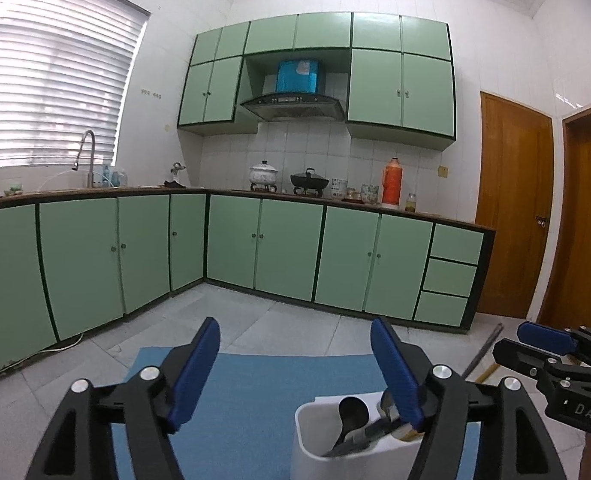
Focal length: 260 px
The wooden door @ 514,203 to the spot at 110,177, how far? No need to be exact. Between the wooden door @ 514,203 and the spot at 110,177, the distance is 3.4 m.
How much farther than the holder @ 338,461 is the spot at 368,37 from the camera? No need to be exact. The spot at 368,37 is more remote from the camera than the holder @ 338,461 by 1.4 m.
